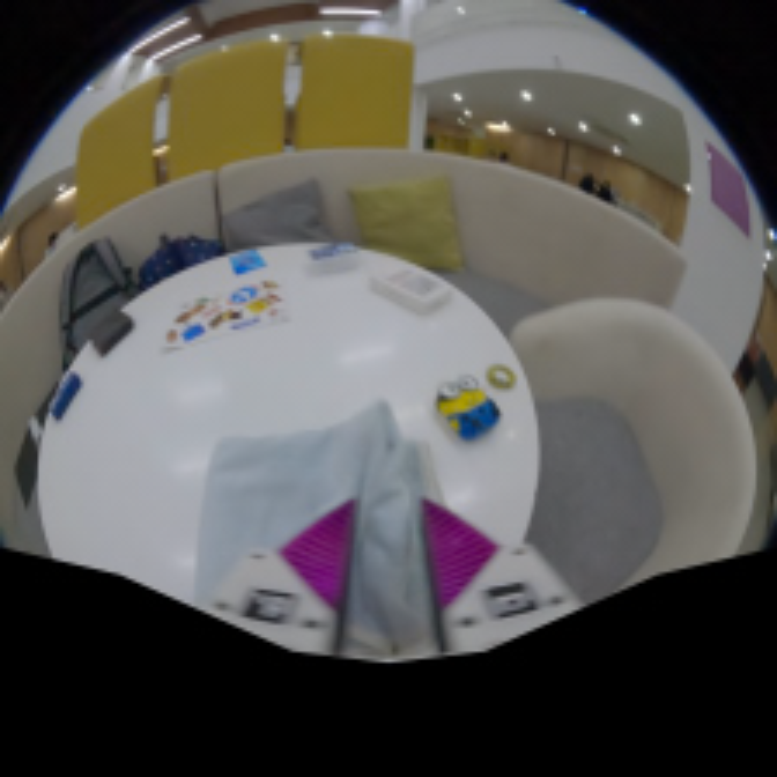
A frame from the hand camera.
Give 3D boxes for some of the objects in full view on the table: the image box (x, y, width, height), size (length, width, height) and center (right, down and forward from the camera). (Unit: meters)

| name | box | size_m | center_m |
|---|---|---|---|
| yellow blue minion toy | [437, 375, 63, 66] | [0.063, 0.047, 0.029] | [0.078, 0.023, 0.305] |

